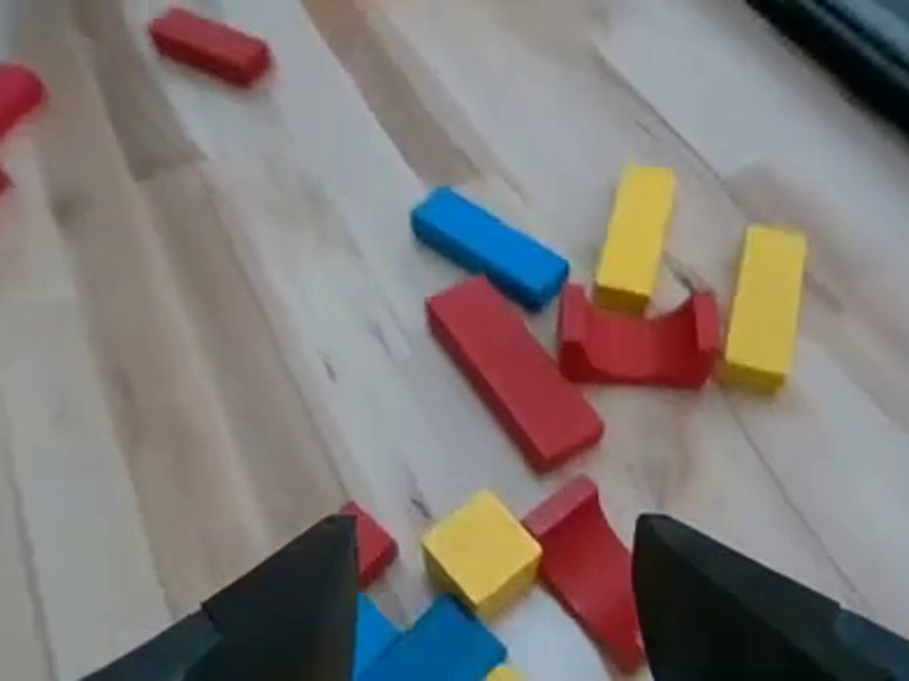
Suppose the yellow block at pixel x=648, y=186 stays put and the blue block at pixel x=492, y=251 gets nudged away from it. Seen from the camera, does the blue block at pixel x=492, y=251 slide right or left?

left

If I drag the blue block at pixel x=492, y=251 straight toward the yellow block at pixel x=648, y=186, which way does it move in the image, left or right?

right

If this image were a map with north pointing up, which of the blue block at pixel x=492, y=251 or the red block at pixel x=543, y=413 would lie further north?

the blue block

